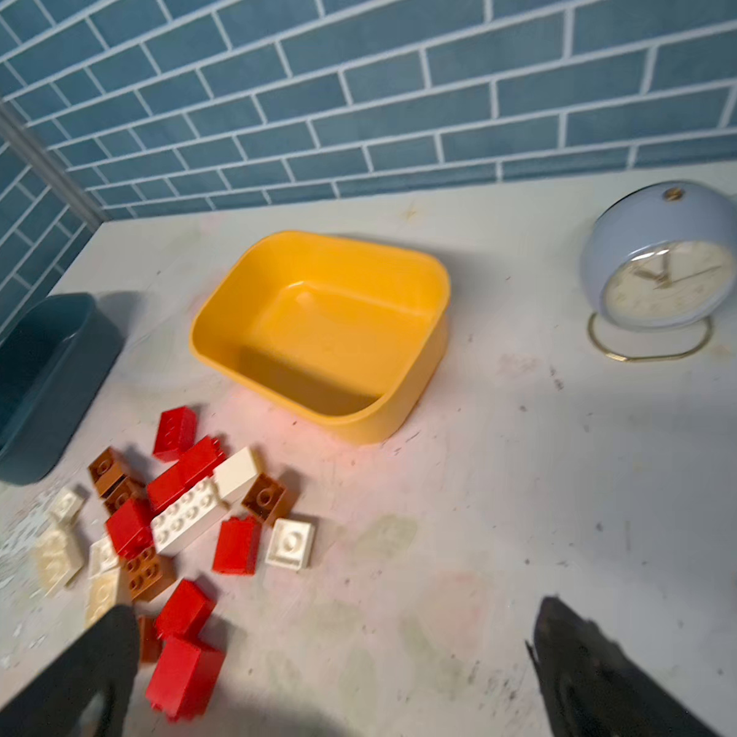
[request] What is the depth gap between the gripper fingertips and the yellow tub @ (322, 333), along the approach direction only?
Options: 617 millimetres | 361 millimetres | 211 millimetres
[reply] 361 millimetres
[request] Give the lateral move that would center the gripper on the yellow tub @ (322, 333).
[reply] Left by 2 millimetres
